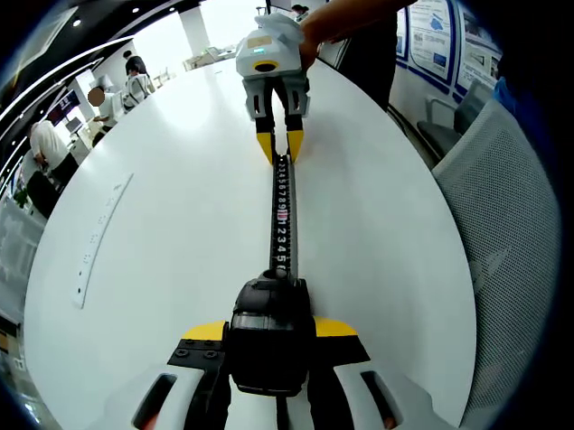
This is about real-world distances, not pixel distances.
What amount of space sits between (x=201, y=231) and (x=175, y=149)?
240 millimetres

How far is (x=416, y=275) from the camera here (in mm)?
165

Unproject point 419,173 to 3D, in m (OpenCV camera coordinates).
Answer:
(0.213, -0.069, 0.249)

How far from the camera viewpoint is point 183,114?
1.539ft

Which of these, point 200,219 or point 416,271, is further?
point 200,219

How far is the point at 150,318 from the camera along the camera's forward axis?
0.154 meters

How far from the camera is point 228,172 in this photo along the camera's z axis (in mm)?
272

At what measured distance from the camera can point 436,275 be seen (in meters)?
0.161

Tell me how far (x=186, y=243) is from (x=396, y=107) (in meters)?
2.747

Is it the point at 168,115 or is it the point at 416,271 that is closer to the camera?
the point at 416,271

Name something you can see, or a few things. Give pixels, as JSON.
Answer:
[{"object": "grey mesh chair", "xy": [512, 233]}]

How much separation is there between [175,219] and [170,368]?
0.726 feet

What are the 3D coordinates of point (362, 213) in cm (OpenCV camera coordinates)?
(8.8, -0.2, 21.4)

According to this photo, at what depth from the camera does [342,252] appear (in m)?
0.189

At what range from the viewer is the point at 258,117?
23.9 centimetres

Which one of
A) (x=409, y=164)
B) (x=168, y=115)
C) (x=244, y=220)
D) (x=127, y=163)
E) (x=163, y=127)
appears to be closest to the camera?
(x=244, y=220)

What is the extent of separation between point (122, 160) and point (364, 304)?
24.69 inches

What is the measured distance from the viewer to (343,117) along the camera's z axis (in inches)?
13.74
